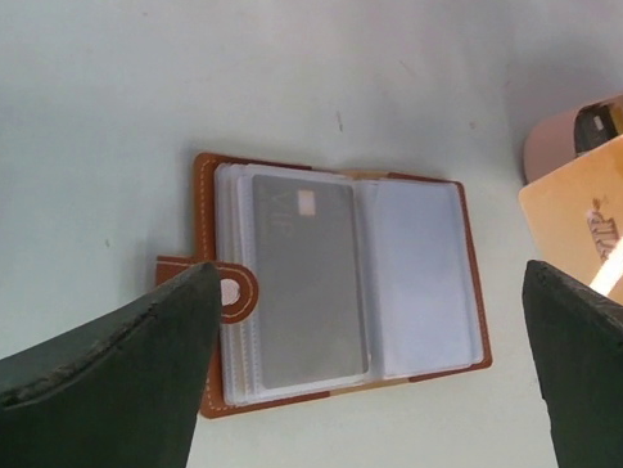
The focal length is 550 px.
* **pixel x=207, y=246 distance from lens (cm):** 22.3
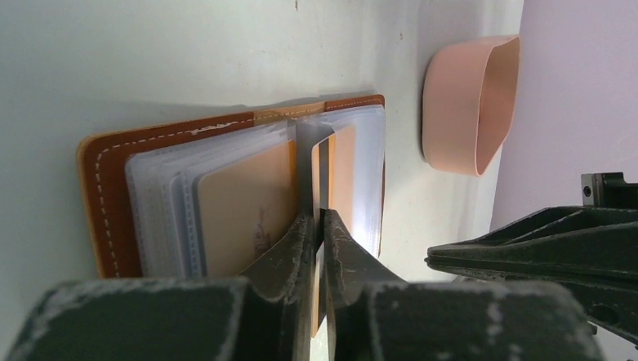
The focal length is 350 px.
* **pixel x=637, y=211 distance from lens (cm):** 15.1
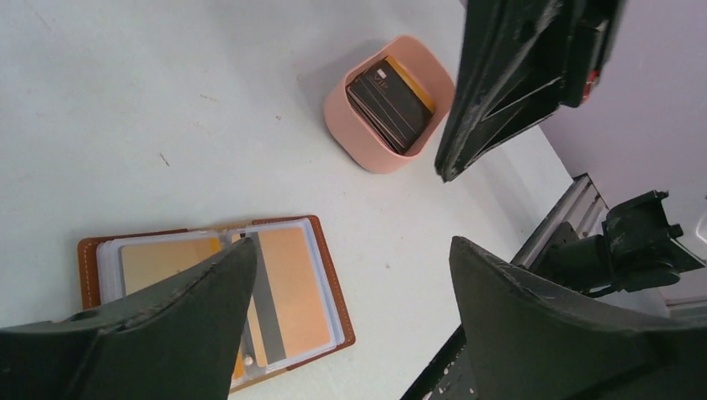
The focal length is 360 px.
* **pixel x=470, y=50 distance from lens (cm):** 18.3
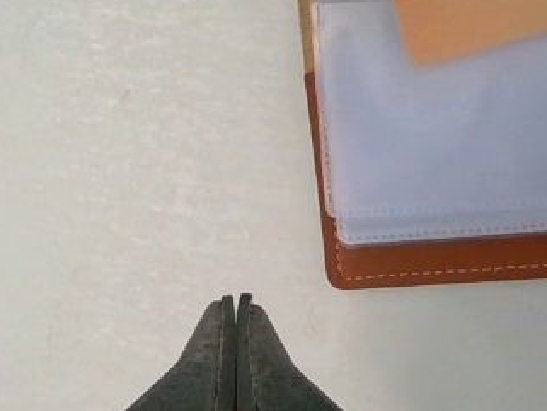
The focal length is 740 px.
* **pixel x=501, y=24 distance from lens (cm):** 17.2
